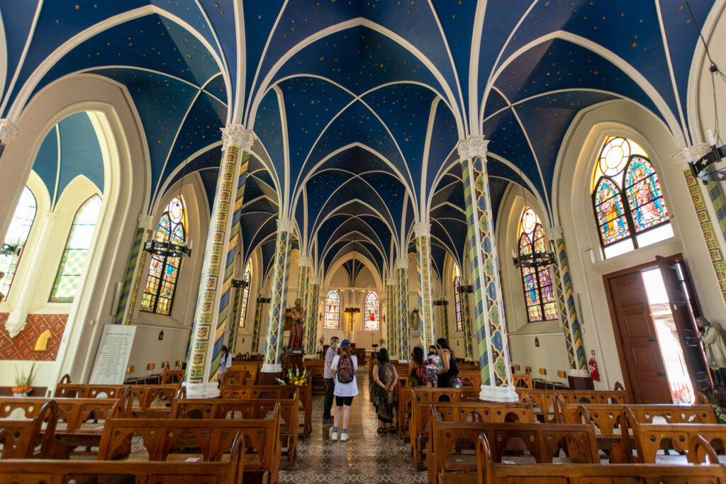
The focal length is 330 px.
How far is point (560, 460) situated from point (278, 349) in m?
7.94

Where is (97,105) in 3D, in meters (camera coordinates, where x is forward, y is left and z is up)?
(8.37, 6.70, 3.44)

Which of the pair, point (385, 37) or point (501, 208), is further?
point (501, 208)

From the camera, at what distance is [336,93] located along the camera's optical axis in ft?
31.7

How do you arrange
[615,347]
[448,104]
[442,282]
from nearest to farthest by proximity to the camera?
[448,104]
[615,347]
[442,282]

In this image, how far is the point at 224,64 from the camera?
22.5ft

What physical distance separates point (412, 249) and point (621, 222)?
1423cm

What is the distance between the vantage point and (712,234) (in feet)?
19.9

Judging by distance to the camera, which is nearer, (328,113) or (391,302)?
(328,113)

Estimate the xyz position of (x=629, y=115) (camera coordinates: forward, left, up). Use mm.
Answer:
(8375, -6744, 3188)

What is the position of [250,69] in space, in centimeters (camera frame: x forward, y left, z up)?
(691, 234, 360)

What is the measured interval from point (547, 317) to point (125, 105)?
1513cm

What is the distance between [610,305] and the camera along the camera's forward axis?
916cm

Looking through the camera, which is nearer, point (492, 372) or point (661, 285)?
point (492, 372)

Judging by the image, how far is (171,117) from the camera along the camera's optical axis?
382 inches

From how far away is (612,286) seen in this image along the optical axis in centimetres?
916

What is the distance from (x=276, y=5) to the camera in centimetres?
670

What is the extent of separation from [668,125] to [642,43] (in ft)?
5.74

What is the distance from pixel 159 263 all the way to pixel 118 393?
8.47m

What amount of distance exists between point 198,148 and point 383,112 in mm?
6138

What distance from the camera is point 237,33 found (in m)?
6.56

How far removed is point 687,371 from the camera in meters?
6.80

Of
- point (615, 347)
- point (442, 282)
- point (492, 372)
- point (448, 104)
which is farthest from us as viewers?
point (442, 282)
